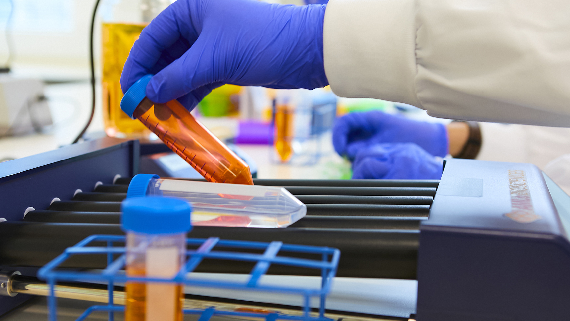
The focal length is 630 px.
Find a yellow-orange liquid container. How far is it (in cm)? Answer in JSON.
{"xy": [186, 136], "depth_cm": 47.3}
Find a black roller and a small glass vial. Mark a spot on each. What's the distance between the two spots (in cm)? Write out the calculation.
Black roller: at (301, 223), depth ≈ 39.0 cm
Small glass vial: at (224, 201), depth ≈ 41.3 cm
Gap across the image ≈ 5.2 cm
Depth gap = 41.3 - 39.0 = 2.3 cm
Distance = √(gap across the image² + depth gap²) = √(5.2² + 2.3²) = 5.7 cm
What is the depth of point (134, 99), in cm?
47.0
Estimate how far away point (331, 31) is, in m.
0.488
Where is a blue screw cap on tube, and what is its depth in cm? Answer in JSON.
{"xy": [156, 215], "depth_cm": 29.3}
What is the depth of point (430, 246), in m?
0.332
